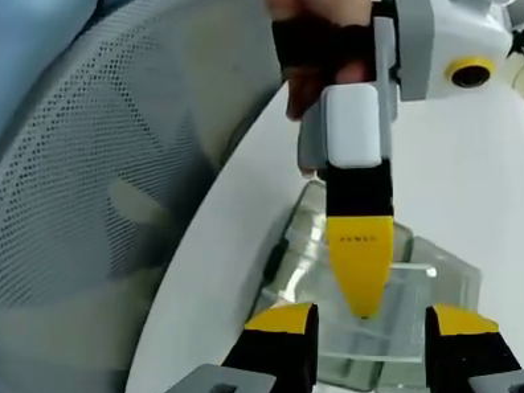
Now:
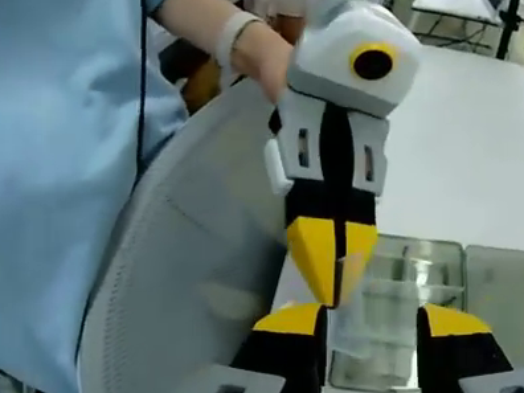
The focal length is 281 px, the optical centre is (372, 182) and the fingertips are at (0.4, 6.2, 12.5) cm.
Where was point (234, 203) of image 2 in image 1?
[181, 98]
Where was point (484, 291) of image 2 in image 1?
[420, 289]
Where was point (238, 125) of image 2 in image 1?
[222, 11]
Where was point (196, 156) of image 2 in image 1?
[164, 26]
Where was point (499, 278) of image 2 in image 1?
[436, 280]
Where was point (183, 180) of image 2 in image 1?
[138, 47]
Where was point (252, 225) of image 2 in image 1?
[187, 129]
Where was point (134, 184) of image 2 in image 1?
[80, 32]
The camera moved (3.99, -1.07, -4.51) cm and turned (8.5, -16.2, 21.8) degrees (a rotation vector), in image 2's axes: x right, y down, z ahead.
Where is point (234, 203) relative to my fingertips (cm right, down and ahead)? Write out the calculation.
Match in image 1: (181, 98)
Lens distortion: too large to triangulate
Estimated depth ≈ 30.1 cm
Right of the camera ≈ -16.1 cm
Down from the camera ≈ 2.4 cm
Offset = (right, down, depth) - fingertips = (-16.1, 2.4, 30.1) - (0.4, 6.2, 12.5) = (-16.5, -3.8, 17.6) cm
Is that point where the fingertips would close? no
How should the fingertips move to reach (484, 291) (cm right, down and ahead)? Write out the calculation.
Match in image 1: (420, 289)
Lens distortion: too large to triangulate
Estimated depth ≈ 26.5 cm
Right of the camera ≈ 12.0 cm
Down from the camera ≈ 11.6 cm
Offset = (right, down, depth) - fingertips = (12.0, 11.6, 26.5) - (0.4, 6.2, 12.5) = (11.6, 5.4, 14.0) cm
Is that point where the fingertips would close? no
